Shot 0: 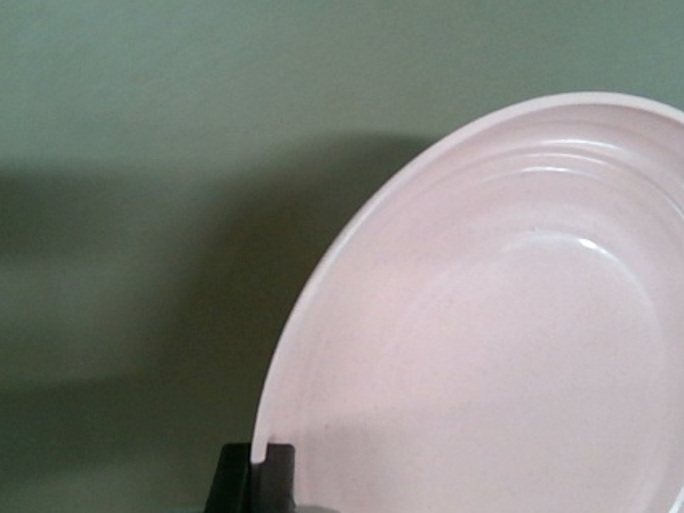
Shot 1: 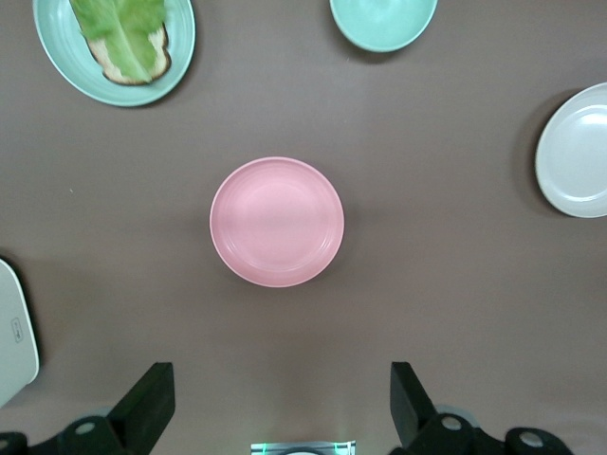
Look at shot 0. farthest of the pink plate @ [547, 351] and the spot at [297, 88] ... The spot at [297, 88]
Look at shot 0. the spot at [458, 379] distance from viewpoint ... 17.6cm
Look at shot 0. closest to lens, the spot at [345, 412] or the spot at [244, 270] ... The spot at [345, 412]
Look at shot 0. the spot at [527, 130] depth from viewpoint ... 15.0cm
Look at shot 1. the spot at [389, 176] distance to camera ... 55.7cm
